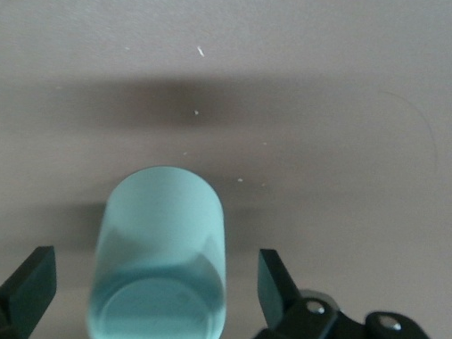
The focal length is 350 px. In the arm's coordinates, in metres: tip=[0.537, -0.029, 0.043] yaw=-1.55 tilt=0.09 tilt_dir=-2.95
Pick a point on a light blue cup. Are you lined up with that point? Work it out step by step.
Light blue cup: pixel (160, 281)
Spot straight below the gripper: (160, 257)
Offset right in the picture ≈ 0.001 m
Offset up in the picture ≈ 0.009 m (measured in the arm's xy plane; from this camera angle, the point appears below the landing spot)
Picture right, in the arm's axes = (cos(yaw), sin(yaw)) = (cos(-1.55), sin(-1.55)) = (0.021, -1.000)
Picture up, in the arm's axes = (-sin(yaw), cos(yaw)) = (1.000, 0.021)
Move = offset right · picture right + offset up · picture up = 0.001 · (0.021, -1.000) + 0.009 · (1.000, 0.021) = (0.009, -0.001) m
New position = tip + move = (0.537, -0.029) + (0.009, -0.001) = (0.546, -0.030) m
Distance to move = √(0.009² + (-0.001)²) = 0.009 m
Lined up (within 0.02 m)? 0.009 < 0.02, so yes
